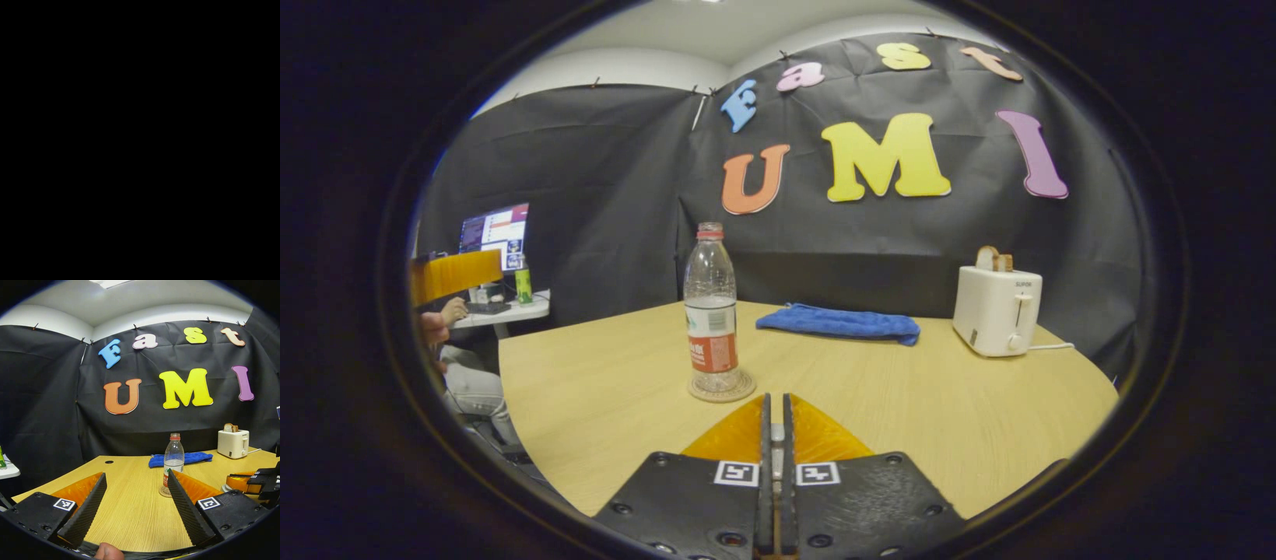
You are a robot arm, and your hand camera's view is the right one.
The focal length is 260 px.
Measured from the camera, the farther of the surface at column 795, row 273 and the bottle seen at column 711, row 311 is the surface at column 795, row 273.
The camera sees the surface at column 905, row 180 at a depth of 52.8 cm.
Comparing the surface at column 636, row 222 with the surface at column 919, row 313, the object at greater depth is the surface at column 636, row 222.
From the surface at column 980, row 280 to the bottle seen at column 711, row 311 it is 43.4 cm.
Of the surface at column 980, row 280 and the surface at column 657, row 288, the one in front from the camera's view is the surface at column 980, row 280.
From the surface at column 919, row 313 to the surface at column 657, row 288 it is 109.4 cm.
